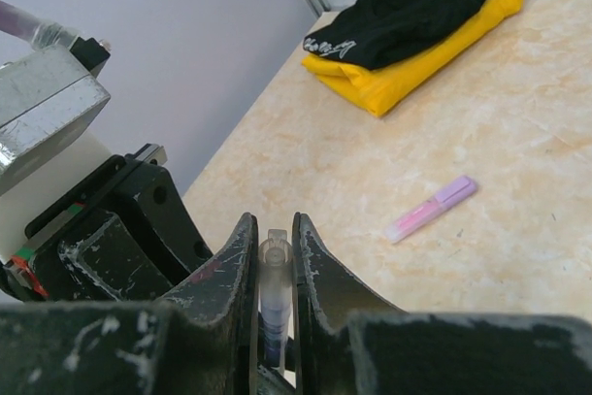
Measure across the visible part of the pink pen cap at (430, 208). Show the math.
Actual span ≈ 11.6 cm
Edge pixels: (387, 237), (473, 180)
Apparent span = √((473 - 387)² + (237 - 180)²) = 103 px
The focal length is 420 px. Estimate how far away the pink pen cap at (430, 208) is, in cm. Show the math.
Distance from the camera = focal length × actual span / apparent span = 420 × 11.6 / 103 = 47.3 cm
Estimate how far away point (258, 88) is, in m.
0.916
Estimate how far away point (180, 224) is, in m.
0.179
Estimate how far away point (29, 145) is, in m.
0.114
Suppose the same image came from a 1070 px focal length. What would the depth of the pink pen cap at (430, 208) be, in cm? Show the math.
Distance from the camera = focal length × actual span / apparent span = 1070 × 11.6 / 103 = 120.5 cm
